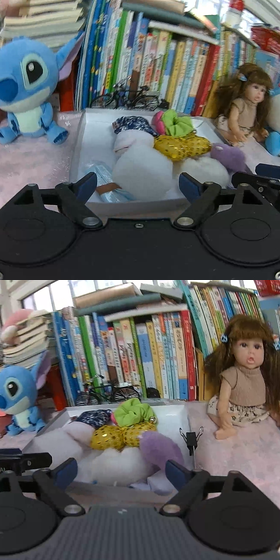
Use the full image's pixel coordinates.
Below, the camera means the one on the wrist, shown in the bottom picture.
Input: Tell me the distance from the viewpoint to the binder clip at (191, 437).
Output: 24.6 centimeters, roughly.
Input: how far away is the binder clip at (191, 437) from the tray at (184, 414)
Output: Approximately 9.6 centimeters.
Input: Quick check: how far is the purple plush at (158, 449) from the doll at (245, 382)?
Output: It's about 23.2 centimeters.
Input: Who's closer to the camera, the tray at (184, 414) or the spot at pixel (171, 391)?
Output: The nearer one is the tray at (184, 414).
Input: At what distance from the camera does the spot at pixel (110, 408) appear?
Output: That's 39.2 centimeters.
